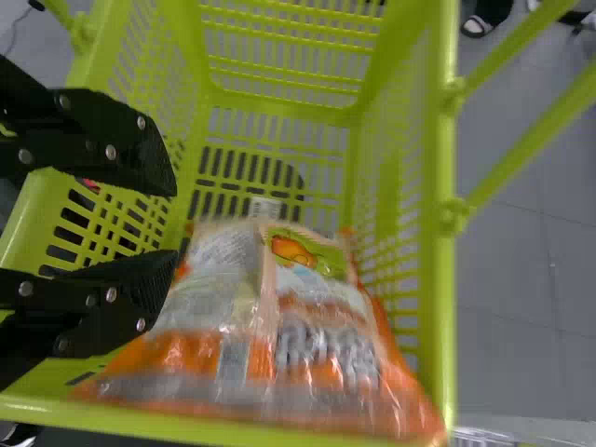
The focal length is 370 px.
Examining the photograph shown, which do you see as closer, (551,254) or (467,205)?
(467,205)

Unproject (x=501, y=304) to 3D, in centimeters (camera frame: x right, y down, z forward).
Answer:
(60.5, 25.5, 110.6)

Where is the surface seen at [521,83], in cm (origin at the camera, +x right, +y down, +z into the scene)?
(92.9, -58.8, 154.3)

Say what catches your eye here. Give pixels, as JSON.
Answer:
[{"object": "gamjakkang", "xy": [270, 326]}]

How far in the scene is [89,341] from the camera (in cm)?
12.2

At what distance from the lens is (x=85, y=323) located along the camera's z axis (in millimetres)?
119

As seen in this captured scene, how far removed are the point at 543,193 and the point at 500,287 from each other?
1.434ft

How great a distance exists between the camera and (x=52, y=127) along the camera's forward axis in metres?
0.113

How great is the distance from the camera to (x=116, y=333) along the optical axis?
132 mm

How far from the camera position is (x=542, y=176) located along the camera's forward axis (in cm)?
134.2

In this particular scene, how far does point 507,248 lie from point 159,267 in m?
1.273

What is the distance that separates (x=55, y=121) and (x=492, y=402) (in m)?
1.179

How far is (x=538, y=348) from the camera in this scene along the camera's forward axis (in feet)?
3.486

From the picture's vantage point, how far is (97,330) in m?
0.124

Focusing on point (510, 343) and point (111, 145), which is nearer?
point (111, 145)

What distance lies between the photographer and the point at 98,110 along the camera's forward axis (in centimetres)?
12.3

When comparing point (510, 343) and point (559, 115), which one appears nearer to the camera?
point (559, 115)

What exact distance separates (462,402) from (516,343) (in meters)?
0.249
